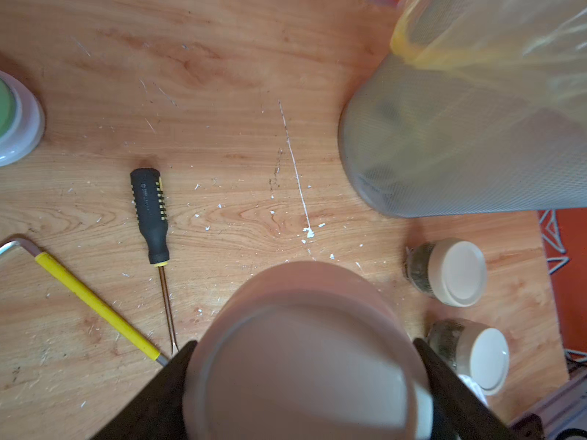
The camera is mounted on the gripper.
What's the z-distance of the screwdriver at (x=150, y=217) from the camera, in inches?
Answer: 9.9 inches, roughly.
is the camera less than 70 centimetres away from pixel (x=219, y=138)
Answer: Yes.
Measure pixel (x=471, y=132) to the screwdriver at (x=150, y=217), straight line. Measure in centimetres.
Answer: roughly 29.5 centimetres
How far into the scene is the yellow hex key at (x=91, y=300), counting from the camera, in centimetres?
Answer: I'd estimate 24.5 centimetres.
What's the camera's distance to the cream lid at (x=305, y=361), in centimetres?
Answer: That's 7.8 centimetres.
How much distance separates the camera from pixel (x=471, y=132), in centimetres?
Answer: It's about 18.6 centimetres away.
